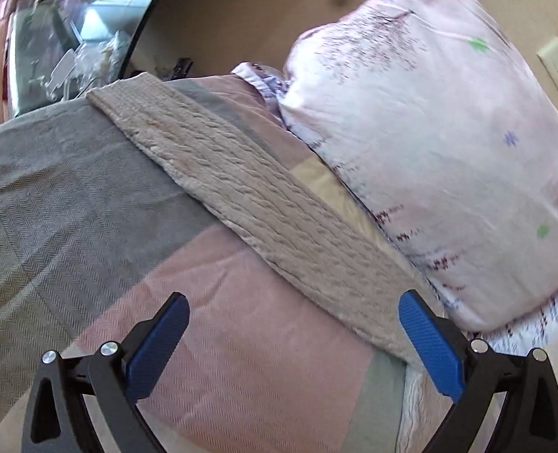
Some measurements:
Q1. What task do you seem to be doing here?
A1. I seem to be handling or tidying a long strip of cloth on a bed, though the photo doesn't make the exact goal certain.

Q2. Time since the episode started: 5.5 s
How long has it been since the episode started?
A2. It has been 5.5 seconds since the episode started.

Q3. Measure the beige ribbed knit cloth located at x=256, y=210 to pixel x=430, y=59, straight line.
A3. ~252 mm

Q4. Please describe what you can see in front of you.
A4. I see a long beige strip of fabric lying across a patchwork cover in muted grey and pink, with a pale patterned pillow at the right, some clear plastic-looking items at the top left, and my two black gripper fingers with blue pads at the bottom.

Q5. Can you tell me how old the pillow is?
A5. No, I can't tell the pillow's age from a photo.

